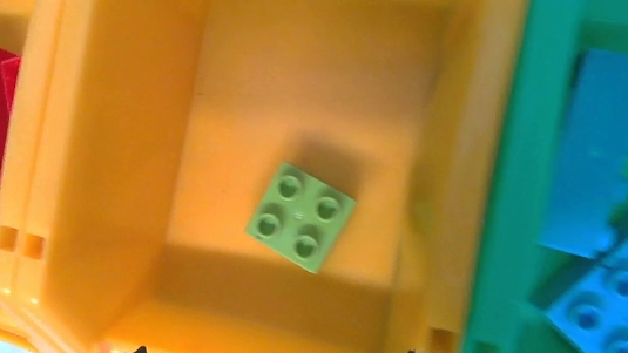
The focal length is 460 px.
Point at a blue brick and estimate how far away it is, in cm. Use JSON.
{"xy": [600, 129], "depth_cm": 14.3}
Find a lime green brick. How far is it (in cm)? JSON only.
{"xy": [299, 217], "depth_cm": 17.2}
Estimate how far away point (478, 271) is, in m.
0.108
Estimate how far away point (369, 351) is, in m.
0.186
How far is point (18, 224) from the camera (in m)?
0.134
